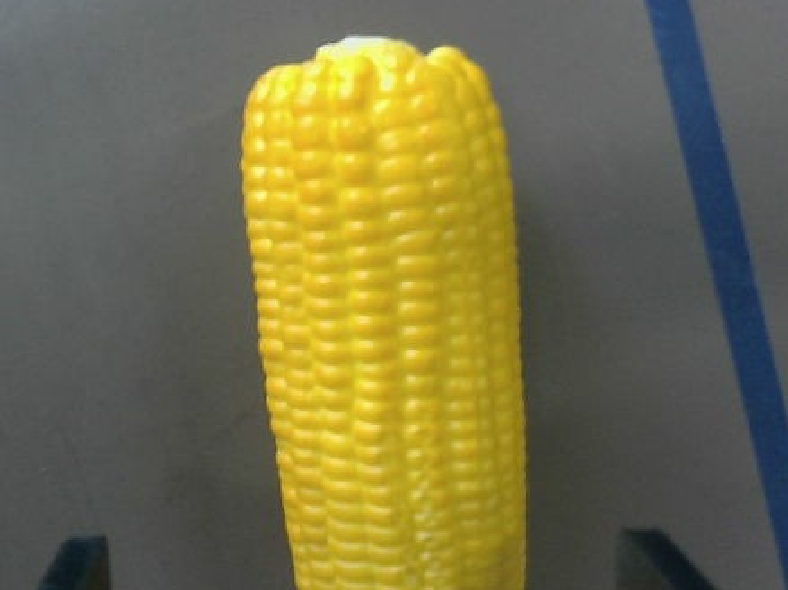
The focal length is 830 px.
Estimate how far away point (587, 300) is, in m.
0.19
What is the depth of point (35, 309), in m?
0.18
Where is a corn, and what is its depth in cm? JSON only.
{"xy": [377, 171], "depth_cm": 14.1}
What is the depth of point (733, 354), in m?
0.20
